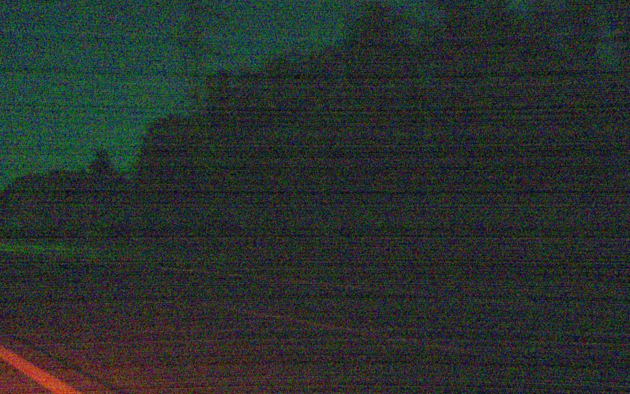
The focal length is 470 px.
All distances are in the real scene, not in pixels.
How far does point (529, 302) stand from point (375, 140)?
112 feet

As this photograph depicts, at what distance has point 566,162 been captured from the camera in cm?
3431

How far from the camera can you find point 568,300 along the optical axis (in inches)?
341

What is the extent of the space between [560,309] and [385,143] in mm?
36124

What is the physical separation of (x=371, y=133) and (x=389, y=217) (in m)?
7.25

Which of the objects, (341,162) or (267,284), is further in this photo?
(341,162)

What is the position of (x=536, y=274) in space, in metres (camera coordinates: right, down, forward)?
(4.55, 1.53, 9.37)

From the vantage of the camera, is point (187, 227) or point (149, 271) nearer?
point (149, 271)

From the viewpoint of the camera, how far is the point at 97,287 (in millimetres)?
12657

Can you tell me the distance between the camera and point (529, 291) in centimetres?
926

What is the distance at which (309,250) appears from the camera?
14.3m

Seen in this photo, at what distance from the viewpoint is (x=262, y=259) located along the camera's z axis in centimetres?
1559

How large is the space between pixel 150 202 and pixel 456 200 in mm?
48647

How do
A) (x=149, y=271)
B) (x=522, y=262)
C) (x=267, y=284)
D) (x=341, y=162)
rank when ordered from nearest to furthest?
(x=522, y=262) < (x=267, y=284) < (x=149, y=271) < (x=341, y=162)

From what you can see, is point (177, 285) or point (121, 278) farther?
point (121, 278)

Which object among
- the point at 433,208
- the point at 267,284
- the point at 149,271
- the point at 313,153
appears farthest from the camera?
the point at 313,153

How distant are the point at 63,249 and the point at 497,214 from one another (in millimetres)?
27978

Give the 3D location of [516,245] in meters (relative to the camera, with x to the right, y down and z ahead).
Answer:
(4.78, 1.11, 10.85)

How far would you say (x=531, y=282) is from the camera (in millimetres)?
9344

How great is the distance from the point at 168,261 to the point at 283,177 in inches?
1013

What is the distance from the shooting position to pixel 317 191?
151ft

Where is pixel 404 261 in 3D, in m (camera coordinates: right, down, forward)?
(2.26, 1.58, 11.65)

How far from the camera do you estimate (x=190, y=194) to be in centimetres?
5911
